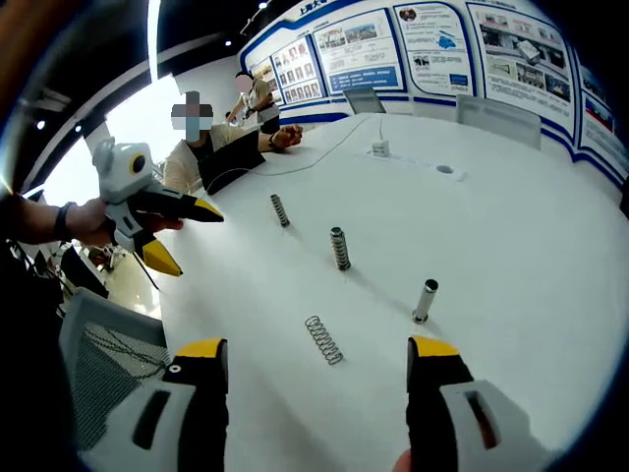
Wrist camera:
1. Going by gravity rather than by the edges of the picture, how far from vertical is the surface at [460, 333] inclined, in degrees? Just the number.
90
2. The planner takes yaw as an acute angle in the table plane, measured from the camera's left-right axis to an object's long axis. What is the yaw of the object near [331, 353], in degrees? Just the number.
64
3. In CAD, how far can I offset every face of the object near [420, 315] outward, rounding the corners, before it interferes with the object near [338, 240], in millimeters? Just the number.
94
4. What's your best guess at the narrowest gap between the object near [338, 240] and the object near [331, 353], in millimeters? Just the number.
67
